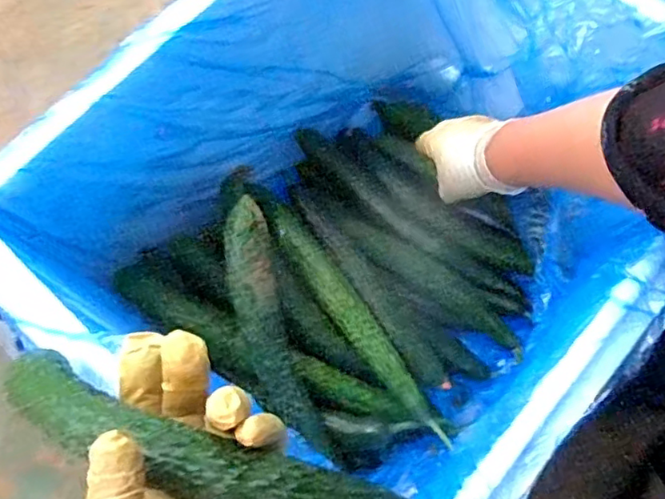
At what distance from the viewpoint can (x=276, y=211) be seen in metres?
0.553

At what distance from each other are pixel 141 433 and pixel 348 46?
17.43 inches

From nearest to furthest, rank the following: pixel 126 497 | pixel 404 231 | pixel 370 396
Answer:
pixel 126 497, pixel 370 396, pixel 404 231

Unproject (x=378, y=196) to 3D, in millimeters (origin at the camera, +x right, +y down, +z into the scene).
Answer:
(53, -56, 612)

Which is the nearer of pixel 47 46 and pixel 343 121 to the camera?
pixel 343 121

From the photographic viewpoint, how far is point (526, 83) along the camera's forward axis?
0.466 metres

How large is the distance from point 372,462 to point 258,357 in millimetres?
133

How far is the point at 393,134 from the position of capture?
645 millimetres

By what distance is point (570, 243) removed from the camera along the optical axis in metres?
0.491

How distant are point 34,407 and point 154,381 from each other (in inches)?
2.12

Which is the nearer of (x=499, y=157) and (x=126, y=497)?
(x=126, y=497)

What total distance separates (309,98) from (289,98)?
0.093ft

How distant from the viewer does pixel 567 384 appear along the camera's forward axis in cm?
31.7

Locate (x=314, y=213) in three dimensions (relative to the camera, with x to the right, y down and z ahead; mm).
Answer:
(-14, -35, 573)

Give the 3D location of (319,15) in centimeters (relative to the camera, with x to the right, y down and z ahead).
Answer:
(-0.8, -21.5, 53.6)

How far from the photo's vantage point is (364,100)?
0.629 meters

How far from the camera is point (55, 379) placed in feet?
0.965

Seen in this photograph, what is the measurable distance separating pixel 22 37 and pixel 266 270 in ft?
2.059

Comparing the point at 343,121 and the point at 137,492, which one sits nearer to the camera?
the point at 137,492

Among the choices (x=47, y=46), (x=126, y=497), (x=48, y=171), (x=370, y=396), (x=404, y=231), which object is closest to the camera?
(x=126, y=497)

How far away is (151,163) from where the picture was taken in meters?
0.504

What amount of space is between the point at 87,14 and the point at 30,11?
86 millimetres

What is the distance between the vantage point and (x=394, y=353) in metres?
0.485
